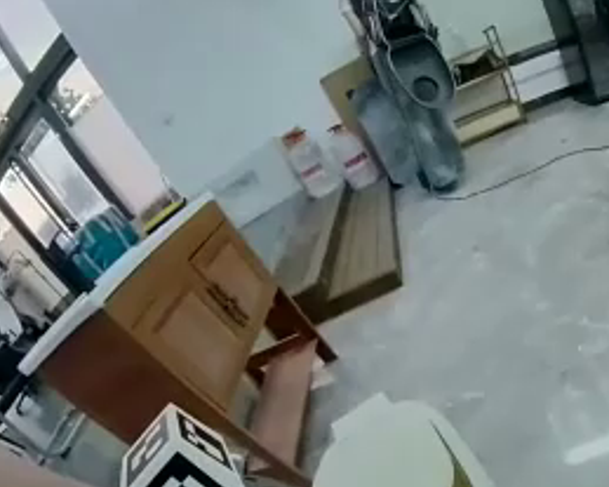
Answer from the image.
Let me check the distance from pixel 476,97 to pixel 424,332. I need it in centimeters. 251
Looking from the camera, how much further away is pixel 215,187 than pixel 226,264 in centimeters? 245
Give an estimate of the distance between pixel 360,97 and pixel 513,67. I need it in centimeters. 142
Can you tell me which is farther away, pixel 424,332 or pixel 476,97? pixel 476,97
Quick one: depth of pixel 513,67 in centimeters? 269
